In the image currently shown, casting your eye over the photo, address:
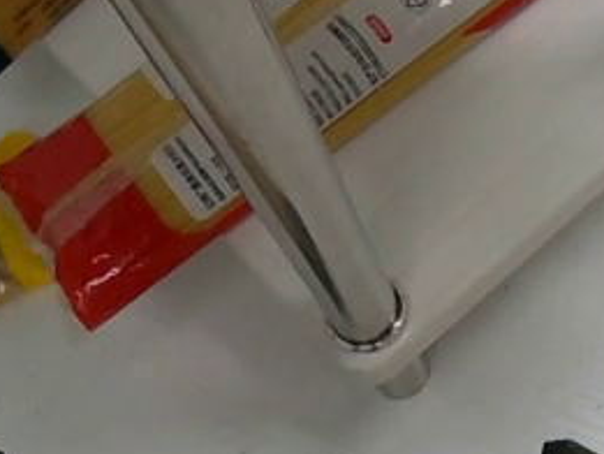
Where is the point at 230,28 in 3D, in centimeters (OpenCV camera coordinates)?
(-1.4, -3.7, 17.9)

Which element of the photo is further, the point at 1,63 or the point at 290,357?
the point at 1,63

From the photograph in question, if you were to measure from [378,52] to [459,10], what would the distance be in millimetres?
34

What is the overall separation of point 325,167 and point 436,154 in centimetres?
12.0

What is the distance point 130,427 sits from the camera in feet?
1.301

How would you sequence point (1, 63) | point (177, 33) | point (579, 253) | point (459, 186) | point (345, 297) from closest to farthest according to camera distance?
point (177, 33) < point (345, 297) < point (459, 186) < point (579, 253) < point (1, 63)

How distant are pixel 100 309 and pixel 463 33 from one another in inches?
6.65

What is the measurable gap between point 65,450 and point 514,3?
263 mm

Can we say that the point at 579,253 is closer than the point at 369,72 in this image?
No

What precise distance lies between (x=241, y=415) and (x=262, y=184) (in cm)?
18.6

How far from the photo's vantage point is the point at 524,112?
33.9cm

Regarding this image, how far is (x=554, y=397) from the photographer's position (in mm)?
353

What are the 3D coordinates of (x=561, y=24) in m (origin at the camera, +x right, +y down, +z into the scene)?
(0.097, -0.075, 0.353)

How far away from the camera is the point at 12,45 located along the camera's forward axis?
16.59 inches

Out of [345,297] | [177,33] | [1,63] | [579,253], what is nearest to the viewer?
[177,33]

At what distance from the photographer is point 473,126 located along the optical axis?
34.3 centimetres

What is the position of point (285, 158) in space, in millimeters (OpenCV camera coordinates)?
(-4, -15, 216)

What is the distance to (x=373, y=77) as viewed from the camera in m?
0.343

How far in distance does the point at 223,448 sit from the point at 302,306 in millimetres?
88

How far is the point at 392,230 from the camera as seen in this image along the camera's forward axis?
0.331 meters

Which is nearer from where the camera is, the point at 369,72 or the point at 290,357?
the point at 369,72

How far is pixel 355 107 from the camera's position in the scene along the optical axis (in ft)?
1.129

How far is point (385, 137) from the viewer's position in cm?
35.1
